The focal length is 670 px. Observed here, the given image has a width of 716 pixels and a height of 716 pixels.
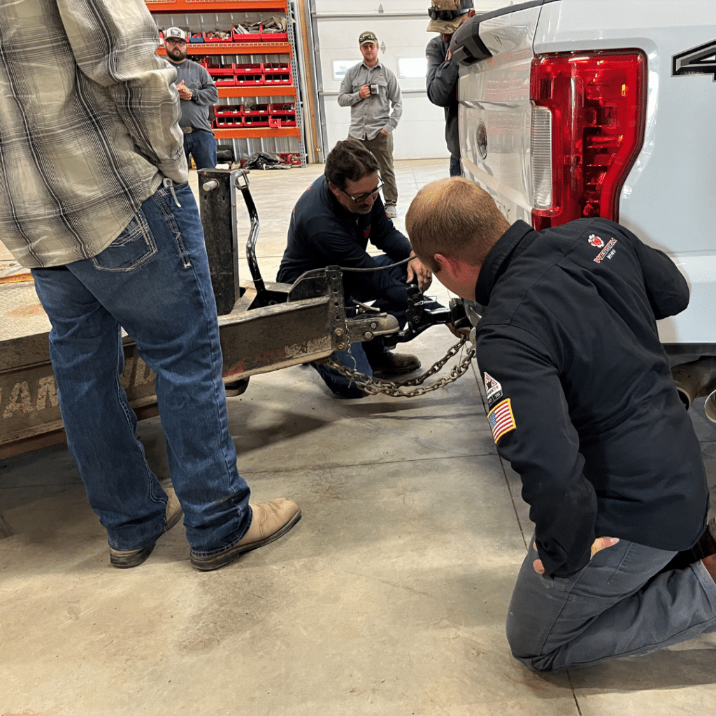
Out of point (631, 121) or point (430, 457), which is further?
point (430, 457)

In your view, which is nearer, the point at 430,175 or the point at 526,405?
the point at 526,405

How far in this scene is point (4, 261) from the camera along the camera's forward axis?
410cm

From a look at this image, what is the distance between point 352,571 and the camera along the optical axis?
6.81 feet

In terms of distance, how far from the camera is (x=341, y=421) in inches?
123

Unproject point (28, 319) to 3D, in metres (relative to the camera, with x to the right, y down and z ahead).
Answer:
(-1.19, -0.14, 2.42)

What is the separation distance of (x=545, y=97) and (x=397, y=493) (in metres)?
1.46

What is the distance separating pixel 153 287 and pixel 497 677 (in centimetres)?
133

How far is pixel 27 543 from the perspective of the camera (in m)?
2.35

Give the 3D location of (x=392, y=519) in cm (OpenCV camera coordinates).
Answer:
(12, 56, 233)

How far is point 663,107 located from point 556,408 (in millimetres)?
839

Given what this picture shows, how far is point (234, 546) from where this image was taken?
2.16 m

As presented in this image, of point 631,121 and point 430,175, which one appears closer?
point 631,121

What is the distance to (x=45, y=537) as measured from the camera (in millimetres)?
2377

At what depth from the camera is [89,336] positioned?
6.29ft

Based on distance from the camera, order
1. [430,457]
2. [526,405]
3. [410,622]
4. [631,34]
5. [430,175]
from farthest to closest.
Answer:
[430,175]
[430,457]
[410,622]
[631,34]
[526,405]

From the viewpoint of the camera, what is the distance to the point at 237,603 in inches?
78.3

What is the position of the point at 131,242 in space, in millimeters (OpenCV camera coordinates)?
(-598, -305, 1762)

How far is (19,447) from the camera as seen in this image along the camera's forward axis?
2262 millimetres

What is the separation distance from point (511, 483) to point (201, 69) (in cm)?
722

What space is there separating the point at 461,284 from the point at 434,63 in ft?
12.3

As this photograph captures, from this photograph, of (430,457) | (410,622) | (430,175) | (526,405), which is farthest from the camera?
(430,175)

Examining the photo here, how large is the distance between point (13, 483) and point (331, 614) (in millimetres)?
1605
